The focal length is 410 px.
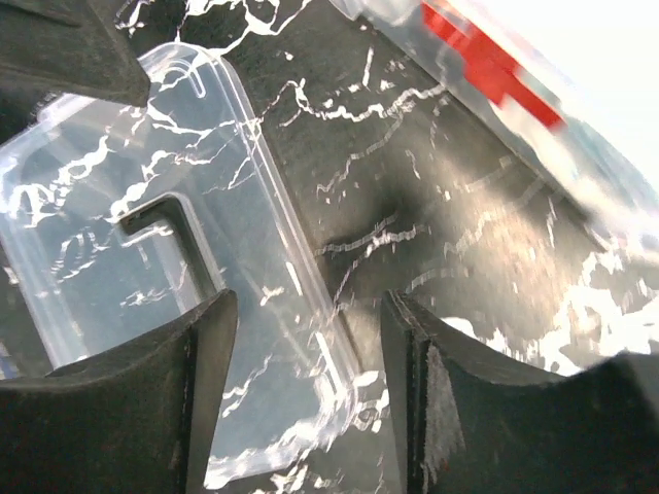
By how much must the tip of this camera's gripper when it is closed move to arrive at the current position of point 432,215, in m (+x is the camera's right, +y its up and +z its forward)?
(0.058, 0.034, 0.047)

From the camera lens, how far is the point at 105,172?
0.786ft

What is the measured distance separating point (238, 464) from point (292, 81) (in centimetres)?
22.1

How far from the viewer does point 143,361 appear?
78 millimetres

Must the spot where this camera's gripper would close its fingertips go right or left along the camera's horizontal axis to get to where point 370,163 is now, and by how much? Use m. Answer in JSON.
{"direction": "right", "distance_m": 0.028}

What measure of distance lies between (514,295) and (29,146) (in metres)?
0.29

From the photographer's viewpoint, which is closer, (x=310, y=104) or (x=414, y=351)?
(x=414, y=351)

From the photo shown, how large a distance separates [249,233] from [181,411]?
141mm

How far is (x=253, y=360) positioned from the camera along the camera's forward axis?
23.1 cm

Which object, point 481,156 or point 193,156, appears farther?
point 193,156

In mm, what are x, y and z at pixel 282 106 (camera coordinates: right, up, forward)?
(-25, 74, 208)

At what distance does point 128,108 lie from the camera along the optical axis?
23.1 centimetres

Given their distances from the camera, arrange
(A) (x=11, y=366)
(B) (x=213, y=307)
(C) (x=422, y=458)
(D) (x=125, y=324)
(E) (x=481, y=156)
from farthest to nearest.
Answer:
(A) (x=11, y=366) → (D) (x=125, y=324) → (E) (x=481, y=156) → (B) (x=213, y=307) → (C) (x=422, y=458)

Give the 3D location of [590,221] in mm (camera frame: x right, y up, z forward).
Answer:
(117, 13, 180)

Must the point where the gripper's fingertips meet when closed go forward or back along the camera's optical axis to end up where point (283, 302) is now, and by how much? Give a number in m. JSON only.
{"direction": "forward", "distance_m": 0.072}

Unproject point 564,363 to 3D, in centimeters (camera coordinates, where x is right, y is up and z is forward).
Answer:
(11.1, -5.4, 19.0)

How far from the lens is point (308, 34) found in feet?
0.66

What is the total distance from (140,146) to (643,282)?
26.5 centimetres

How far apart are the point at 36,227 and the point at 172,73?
0.14 m

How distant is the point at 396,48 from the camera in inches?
7.54

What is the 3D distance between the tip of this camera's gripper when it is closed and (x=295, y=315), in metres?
0.07

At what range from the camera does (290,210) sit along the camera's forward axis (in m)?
0.21

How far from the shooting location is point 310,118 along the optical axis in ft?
0.68

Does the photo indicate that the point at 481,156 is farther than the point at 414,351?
Yes

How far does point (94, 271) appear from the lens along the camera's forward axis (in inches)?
9.86

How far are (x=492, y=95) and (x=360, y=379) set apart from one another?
5.90 inches

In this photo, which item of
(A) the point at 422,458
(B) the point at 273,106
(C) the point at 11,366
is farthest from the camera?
(C) the point at 11,366
